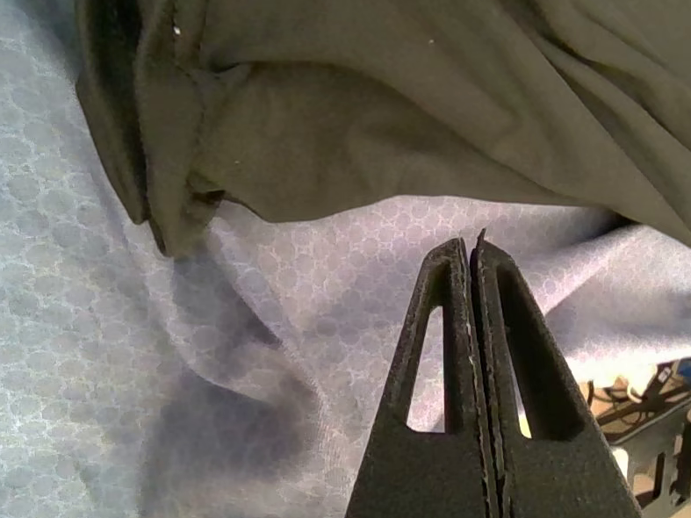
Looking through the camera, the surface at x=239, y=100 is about 14 cm away.
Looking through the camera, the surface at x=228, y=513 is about 17 cm away.
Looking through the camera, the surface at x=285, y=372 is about 16 cm away.
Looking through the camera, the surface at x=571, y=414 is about 8 cm away.
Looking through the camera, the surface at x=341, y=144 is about 17 cm away.
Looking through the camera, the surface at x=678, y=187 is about 25 cm away.
